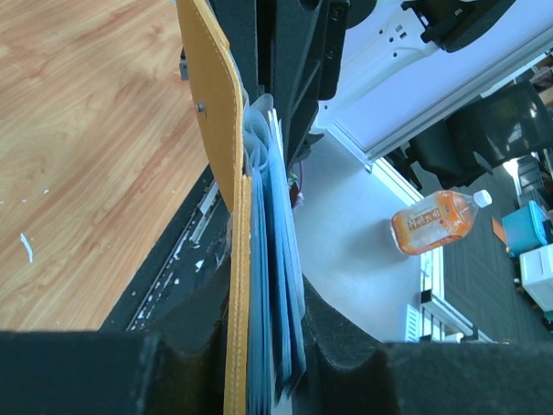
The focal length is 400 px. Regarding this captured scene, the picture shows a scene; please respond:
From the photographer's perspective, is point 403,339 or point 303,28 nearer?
point 303,28

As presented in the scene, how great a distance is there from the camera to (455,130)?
8.689ft

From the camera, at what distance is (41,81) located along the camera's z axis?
0.501 meters

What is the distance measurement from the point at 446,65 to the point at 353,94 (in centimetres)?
36.9

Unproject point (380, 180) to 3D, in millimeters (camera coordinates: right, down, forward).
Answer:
(251, -65, 963)

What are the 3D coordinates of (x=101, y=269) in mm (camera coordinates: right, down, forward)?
(-202, 71, 447)

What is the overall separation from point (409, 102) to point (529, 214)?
3555 mm

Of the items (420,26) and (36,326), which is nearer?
(36,326)

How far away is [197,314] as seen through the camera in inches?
3.50

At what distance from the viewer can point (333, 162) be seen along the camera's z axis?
2.824 ft

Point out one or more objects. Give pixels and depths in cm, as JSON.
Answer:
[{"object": "orange bottle", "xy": [433, 221], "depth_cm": 79.8}]

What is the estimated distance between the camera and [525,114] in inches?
96.04

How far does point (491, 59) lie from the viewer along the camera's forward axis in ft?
2.474

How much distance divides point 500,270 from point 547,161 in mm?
1976

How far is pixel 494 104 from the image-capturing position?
2587 mm

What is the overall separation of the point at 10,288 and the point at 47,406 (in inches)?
17.09

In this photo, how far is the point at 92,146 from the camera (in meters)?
0.507

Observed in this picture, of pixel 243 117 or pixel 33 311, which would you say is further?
pixel 33 311
